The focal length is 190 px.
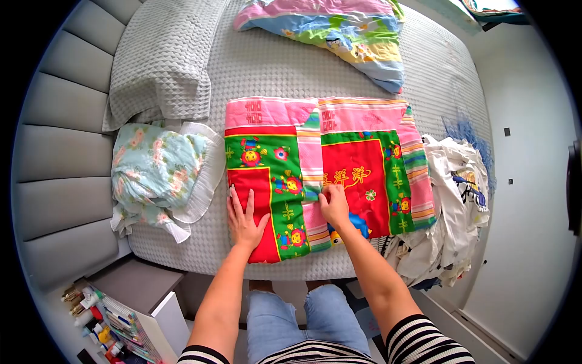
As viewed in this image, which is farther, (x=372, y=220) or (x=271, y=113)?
(x=372, y=220)

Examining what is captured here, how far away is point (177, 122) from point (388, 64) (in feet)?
2.557

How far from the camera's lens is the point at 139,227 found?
0.553m

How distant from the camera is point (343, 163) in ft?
1.855

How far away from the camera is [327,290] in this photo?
2.032 feet

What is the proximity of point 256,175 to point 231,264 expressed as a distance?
0.244 m

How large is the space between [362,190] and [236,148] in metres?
0.403

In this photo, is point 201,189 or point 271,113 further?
point 201,189

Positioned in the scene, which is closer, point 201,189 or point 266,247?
point 266,247

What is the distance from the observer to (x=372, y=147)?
55.9cm

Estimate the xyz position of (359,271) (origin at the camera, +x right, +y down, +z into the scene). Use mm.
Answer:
(135, 180, 363)

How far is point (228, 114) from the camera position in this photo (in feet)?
1.541

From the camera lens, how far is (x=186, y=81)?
1.419 feet

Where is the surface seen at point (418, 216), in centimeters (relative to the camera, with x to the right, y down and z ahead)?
(36.8, 8.4, 47.9)

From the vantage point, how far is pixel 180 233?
0.517 meters

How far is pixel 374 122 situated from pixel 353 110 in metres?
0.082

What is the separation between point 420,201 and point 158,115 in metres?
0.923

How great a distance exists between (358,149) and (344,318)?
21.37 inches

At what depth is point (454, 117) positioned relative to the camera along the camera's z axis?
0.614m

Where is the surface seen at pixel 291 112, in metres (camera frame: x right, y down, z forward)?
(-0.018, -0.218, 0.507)

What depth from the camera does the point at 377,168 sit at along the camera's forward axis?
0.574 metres
